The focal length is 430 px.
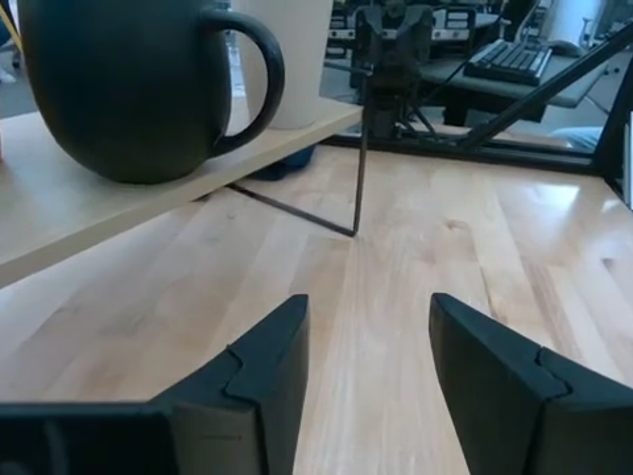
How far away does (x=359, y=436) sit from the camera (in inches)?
11.18

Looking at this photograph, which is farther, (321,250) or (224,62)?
(321,250)

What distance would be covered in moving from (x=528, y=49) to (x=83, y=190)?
1291 mm

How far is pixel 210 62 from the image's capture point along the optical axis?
0.23m

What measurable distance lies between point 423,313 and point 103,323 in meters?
0.28

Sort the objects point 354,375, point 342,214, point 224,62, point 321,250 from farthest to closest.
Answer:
point 342,214 > point 321,250 > point 354,375 > point 224,62

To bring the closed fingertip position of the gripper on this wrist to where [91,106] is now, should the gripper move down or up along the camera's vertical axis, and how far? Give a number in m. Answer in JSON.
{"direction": "up", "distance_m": 0.084}

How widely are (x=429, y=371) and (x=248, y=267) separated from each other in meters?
0.21

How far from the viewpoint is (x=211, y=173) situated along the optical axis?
26.9 cm

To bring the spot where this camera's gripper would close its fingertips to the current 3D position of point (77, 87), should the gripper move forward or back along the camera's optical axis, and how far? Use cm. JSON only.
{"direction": "forward", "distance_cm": 9.6}

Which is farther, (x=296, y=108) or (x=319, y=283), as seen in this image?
(x=319, y=283)

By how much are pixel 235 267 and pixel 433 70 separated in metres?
0.77

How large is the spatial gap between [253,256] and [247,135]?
22.5 cm

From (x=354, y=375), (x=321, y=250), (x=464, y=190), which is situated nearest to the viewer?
(x=354, y=375)

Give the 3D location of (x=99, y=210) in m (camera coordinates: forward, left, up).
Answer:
(0.229, 0.114, 0.014)

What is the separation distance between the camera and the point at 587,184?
0.66 metres

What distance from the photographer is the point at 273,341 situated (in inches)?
3.10

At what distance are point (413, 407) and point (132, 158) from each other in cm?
24.6

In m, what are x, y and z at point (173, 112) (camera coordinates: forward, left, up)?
(0.222, 0.073, 0.064)

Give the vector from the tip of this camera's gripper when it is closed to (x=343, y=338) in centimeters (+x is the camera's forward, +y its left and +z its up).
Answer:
(25.0, -0.9, -6.5)

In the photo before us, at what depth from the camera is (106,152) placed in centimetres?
22.8

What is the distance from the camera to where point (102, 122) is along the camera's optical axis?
0.21m

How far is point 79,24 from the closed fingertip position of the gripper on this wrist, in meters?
0.18

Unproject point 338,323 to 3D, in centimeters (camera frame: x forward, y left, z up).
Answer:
(37.5, -1.9, -7.6)

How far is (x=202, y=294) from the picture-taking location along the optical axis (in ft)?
1.32

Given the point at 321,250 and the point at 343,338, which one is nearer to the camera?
the point at 343,338

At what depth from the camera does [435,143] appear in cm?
71.9
